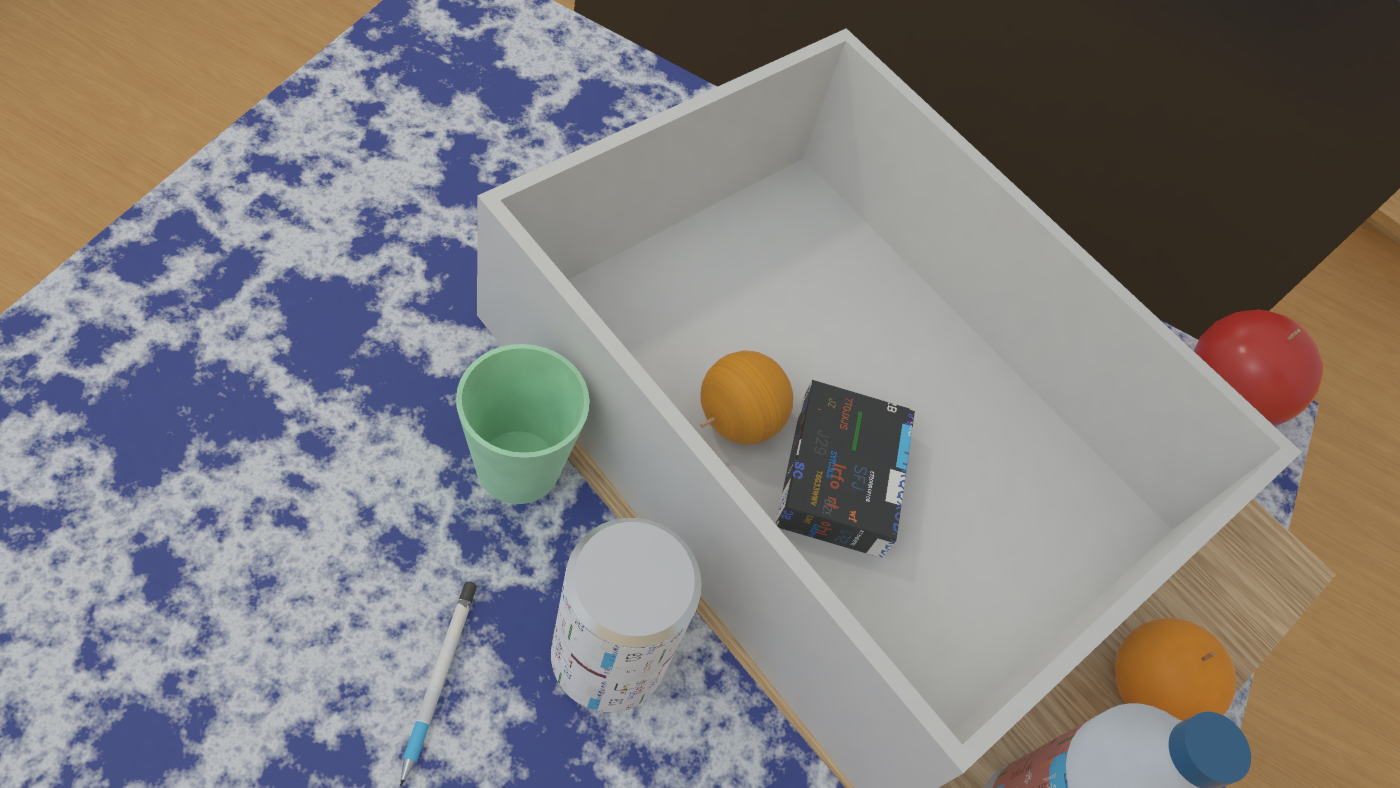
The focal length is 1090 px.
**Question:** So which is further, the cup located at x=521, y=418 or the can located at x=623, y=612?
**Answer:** The cup, it's more distant.

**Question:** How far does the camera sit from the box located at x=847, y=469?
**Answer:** That's 67.7 cm.

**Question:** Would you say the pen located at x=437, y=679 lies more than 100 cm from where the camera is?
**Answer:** No.

